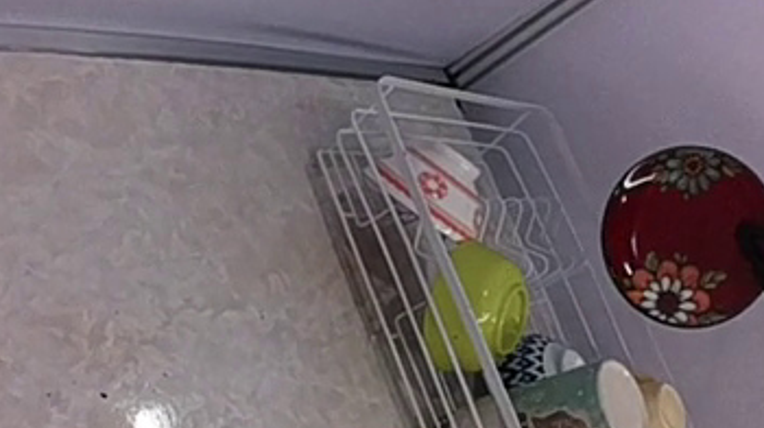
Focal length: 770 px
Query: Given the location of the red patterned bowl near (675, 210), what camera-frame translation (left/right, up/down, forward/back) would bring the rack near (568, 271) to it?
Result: Right 1.8 in, up 2.9 in and back 11.5 in
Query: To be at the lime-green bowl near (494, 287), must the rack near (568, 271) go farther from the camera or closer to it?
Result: Closer
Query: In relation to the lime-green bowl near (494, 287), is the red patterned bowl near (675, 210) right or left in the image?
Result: Right
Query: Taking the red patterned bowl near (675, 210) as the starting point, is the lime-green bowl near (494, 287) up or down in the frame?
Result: Down
